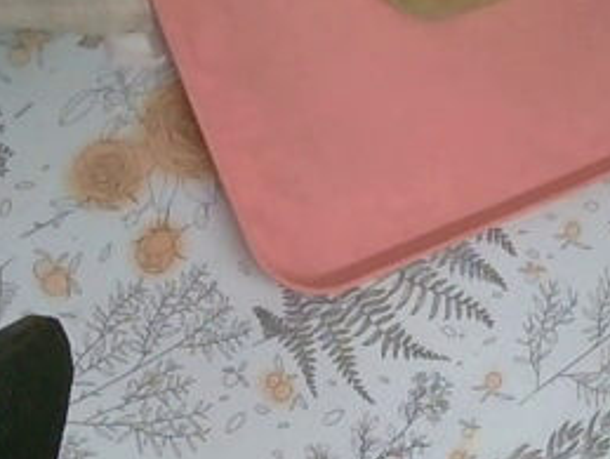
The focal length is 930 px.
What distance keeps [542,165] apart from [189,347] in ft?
0.654

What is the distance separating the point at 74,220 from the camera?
0.396 meters

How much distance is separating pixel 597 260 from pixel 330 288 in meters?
0.152

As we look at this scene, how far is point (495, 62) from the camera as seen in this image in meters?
0.462

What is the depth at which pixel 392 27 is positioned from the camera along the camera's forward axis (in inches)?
17.60

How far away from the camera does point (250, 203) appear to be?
0.417 m

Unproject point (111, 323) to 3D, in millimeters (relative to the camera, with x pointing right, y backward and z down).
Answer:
(-82, -396, 40)

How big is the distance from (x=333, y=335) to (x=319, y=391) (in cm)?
2.6

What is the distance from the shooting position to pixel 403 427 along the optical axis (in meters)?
0.430

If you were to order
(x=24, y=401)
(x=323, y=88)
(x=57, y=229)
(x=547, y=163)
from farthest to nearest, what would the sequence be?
(x=547, y=163) > (x=323, y=88) > (x=57, y=229) > (x=24, y=401)

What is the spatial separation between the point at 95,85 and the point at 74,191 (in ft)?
0.156

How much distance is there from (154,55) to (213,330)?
4.91 inches

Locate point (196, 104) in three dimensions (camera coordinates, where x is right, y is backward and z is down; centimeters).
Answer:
(-4.7, -40.3, -5.4)

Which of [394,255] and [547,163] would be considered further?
[547,163]

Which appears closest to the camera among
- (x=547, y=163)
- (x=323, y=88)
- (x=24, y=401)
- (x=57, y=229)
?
(x=24, y=401)

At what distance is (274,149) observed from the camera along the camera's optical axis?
1.385 ft

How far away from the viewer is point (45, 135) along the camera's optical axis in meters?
0.396

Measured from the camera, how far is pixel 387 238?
43.4 cm

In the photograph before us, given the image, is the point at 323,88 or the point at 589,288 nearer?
the point at 323,88

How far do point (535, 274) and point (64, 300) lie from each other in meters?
0.227

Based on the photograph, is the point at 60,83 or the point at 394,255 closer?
the point at 60,83

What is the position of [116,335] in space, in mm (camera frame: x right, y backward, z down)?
(-80, -396, 45)

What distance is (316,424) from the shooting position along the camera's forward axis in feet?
1.370
